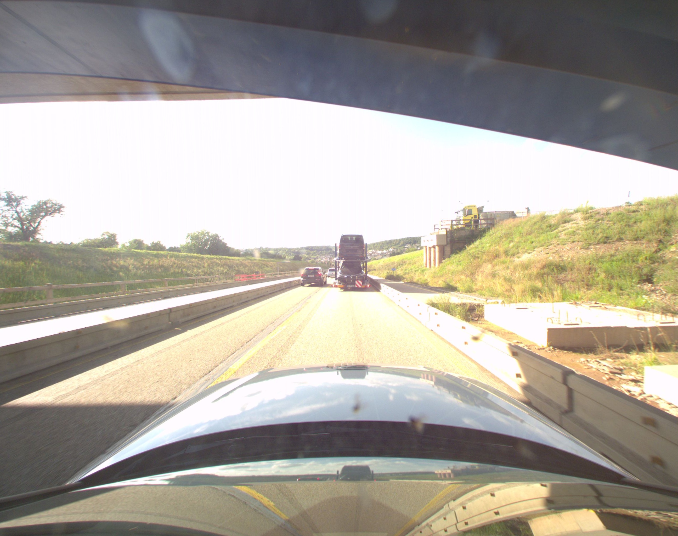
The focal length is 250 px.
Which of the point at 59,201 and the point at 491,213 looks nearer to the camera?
the point at 491,213

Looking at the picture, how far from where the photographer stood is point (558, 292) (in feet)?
39.0

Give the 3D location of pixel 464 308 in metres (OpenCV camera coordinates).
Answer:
(4.47, 1.54, 9.40)

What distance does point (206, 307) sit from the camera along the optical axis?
8575 mm

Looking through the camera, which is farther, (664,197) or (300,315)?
(664,197)

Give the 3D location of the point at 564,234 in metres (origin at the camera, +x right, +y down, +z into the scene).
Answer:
(14.50, -2.05, 16.67)

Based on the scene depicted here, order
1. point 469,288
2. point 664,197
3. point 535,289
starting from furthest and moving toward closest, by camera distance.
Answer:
point 664,197 → point 469,288 → point 535,289

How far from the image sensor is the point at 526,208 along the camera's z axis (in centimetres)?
3180

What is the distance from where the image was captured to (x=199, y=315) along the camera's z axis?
7989 mm

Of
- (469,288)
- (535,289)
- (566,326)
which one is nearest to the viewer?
(566,326)

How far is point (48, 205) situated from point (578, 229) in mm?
88489

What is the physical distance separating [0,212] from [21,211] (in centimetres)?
285

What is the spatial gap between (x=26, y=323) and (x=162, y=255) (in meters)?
72.5

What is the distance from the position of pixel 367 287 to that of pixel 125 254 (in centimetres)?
6624

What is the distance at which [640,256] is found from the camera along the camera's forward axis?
40.8ft

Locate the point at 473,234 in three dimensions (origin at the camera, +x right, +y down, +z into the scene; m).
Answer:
(15.11, -3.65, 29.53)

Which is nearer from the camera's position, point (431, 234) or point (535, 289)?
point (535, 289)

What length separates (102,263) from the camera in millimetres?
48725

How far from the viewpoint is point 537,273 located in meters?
13.9

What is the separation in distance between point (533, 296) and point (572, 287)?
106 inches

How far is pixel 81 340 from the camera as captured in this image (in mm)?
4501

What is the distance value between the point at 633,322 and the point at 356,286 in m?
11.9

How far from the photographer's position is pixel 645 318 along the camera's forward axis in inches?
265
